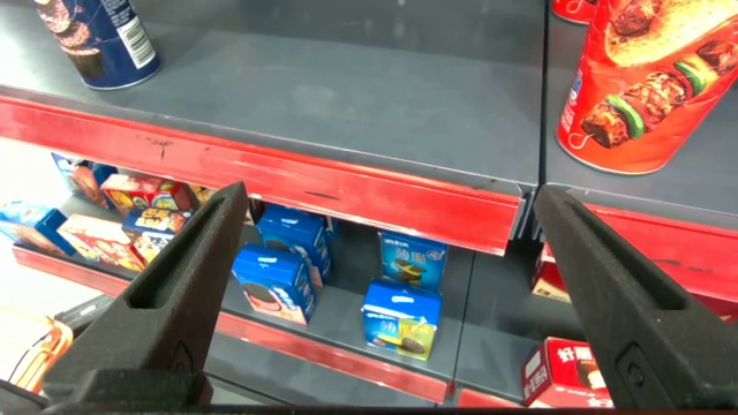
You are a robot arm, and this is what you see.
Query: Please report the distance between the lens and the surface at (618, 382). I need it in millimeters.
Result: 83 millimeters
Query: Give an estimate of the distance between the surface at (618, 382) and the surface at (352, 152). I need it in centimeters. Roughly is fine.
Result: 21 centimeters
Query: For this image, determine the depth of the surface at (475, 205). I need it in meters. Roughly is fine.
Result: 0.24 meters
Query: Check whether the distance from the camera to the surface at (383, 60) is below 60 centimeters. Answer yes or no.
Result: Yes
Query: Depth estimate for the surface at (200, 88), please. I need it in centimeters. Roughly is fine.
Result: 32 centimeters
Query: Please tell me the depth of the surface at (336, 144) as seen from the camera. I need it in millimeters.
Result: 269 millimeters
